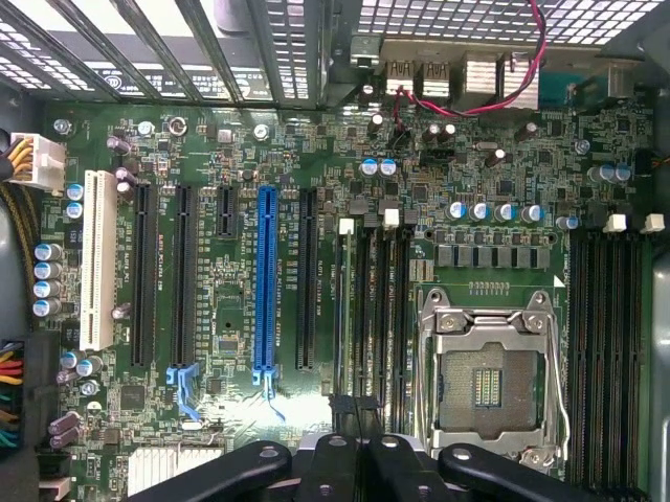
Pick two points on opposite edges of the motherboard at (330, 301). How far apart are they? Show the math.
Actual size ≈ 27.0 cm
Edge pixels: (52, 301), (574, 301)
Size in the image = 574 - 52 = 522 px
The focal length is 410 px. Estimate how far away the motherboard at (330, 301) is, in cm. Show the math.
Depth = focal length × actual size / size in the image = 410 × 27.0 / 522 = 21.2 cm
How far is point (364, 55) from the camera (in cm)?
18.7
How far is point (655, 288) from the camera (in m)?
0.22
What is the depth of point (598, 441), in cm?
21.5
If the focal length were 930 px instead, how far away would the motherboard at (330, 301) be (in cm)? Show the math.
Depth = focal length × actual size / size in the image = 930 × 27.0 / 522 = 48.1 cm
